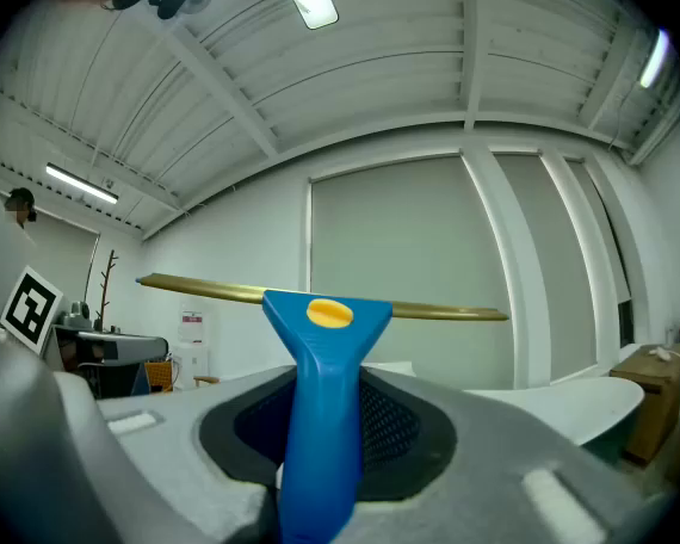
How far is the point at (320, 158) beyond the point at (309, 416) as seen from the camera in m?
Answer:
Approx. 1.56 meters
The point at (344, 148) is how far from the camera in m?
Answer:
Approx. 1.58 meters
Tell me the distance from the viewpoint to the point at (186, 230). Report lengths in m.
Answer:
Approx. 2.15 meters
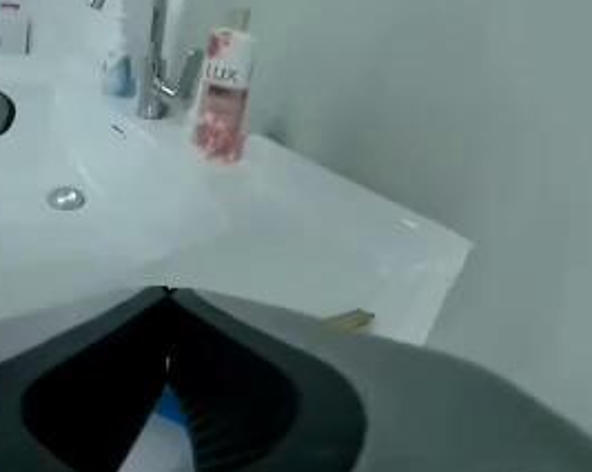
How far is the point at (355, 156) beyond the point at (431, 40) as seen from the camera in m?
Answer:
Approx. 0.12 meters
The point at (105, 120) is how far from the camera in m?
Answer:
Approx. 0.50 meters
Tell me the distance from the viewpoint to the point at (240, 207). Report lengths in m.
Answer:
Approx. 0.41 meters
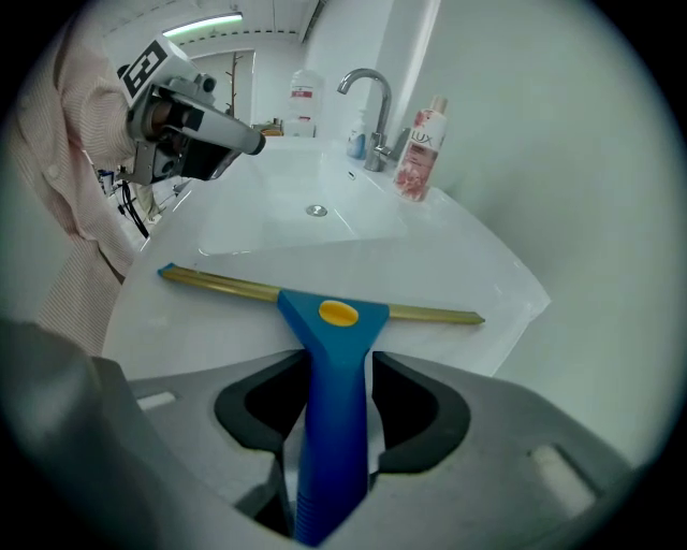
How far is the point at (339, 153) beyond the point at (446, 352) as seen from the camera in m?
Answer:
Approx. 0.41 meters
The point at (350, 279) is how far from the camera in m?
Answer:
Approx. 0.17 meters
Tell me the distance from the viewpoint to the point at (257, 228). Report lengths in m.
Answer:
Approx. 0.37 meters
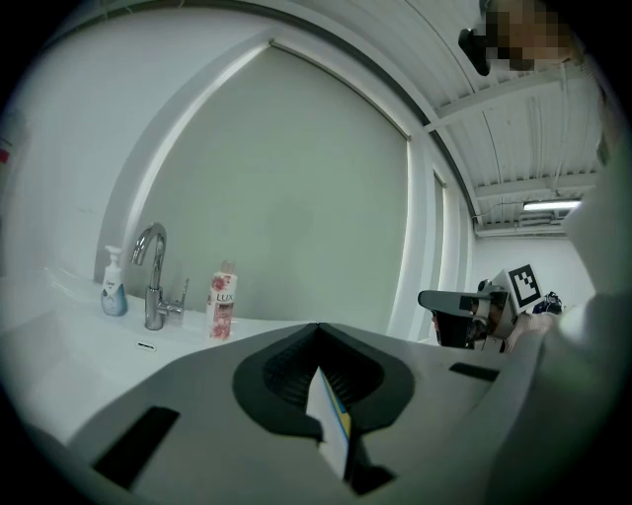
How far is the point at (432, 204) beyond the point at (276, 179) as seen from the camera in m?
Answer:
Approx. 0.45 meters
The point at (426, 158) is how far from the camera in m?
Answer:
Approx. 1.05 meters
Tell me the distance from the viewpoint to the point at (319, 318). Report lengths in m.
Answer:
Approx. 0.69 meters
